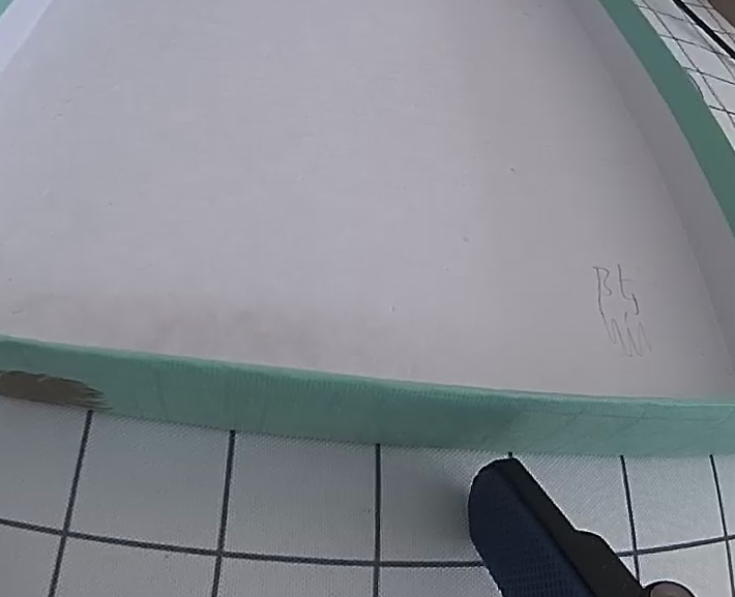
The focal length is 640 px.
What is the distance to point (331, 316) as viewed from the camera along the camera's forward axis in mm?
143

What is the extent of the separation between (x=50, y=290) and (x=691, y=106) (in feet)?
0.66

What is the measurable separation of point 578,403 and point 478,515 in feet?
0.09

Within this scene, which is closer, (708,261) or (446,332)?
(446,332)

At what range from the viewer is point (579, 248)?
0.567 feet

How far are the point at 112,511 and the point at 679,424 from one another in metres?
0.12

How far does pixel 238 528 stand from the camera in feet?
0.37

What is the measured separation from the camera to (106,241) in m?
0.14

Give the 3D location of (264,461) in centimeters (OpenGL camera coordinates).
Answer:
(-1.9, -3.2, -12.2)

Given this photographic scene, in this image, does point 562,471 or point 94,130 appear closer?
point 562,471

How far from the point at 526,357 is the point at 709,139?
102mm

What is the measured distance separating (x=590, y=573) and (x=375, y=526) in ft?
0.16

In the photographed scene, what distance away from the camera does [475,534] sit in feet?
0.38

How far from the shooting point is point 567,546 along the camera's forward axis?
0.09m

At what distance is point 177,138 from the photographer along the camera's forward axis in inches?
6.64

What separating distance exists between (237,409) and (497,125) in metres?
0.13

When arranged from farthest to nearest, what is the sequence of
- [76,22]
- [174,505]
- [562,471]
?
[76,22], [562,471], [174,505]

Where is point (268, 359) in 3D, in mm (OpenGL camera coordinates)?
(-21, -13, -134)

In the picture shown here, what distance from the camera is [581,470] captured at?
0.13 meters

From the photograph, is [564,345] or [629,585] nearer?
[629,585]

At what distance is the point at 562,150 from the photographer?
0.650ft

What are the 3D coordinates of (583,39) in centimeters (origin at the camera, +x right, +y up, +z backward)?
(10.0, 10.8, -25.1)

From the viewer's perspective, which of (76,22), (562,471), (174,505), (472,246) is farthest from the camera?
(76,22)
